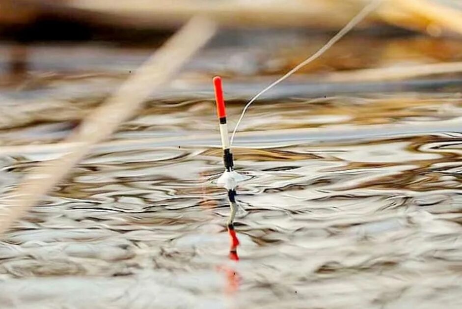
Prompt: which one is more distant pixel (x=330, y=14) or the red float tip near (x=219, y=97)
Response: pixel (x=330, y=14)

Prompt: From the camera, how far is pixel (x=269, y=172)? (in meters) A rough figure will do.
Response: 1.00 meters

Prompt: Tell me the distance from the camera to pixel (x=254, y=193). (in meters) A rough figure will do.
Response: 0.96 meters

Prompt: In this picture, how far from the camera is pixel (x=143, y=220)? (in meters) A rough figure will do.
Response: 0.93 meters

Prompt: I'm wondering how far pixel (x=330, y=14) is from the red float tip near (x=219, y=97). (in meters) A rough figure will do.
Response: 0.31 meters

